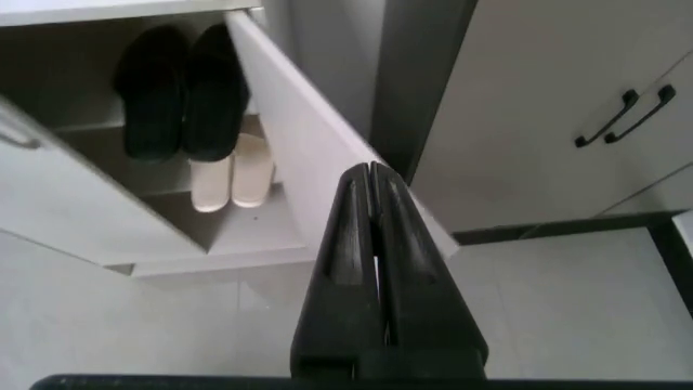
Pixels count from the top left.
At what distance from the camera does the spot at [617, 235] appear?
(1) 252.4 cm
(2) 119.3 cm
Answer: 2
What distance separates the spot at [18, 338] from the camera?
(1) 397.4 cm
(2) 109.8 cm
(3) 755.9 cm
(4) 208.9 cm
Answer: 2
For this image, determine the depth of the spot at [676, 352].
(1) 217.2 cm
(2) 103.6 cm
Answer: 2
